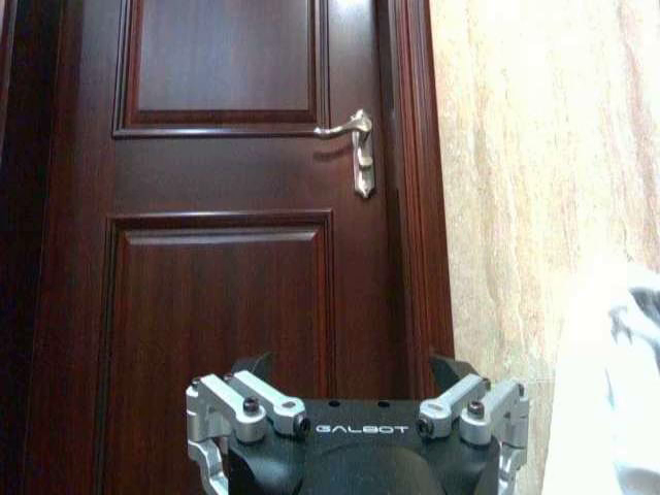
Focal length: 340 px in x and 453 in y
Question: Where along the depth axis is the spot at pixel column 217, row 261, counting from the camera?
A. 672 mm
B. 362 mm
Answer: A

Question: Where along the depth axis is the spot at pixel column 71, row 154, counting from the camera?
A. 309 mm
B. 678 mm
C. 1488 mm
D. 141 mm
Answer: B

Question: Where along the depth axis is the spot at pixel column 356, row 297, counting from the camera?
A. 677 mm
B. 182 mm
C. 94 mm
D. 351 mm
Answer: A

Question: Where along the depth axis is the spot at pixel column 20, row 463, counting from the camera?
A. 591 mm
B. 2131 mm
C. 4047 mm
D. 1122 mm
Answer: A

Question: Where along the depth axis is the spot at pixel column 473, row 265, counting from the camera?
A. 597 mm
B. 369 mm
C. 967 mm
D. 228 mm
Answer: A

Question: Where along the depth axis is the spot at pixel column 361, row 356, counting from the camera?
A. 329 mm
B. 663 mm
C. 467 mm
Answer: B

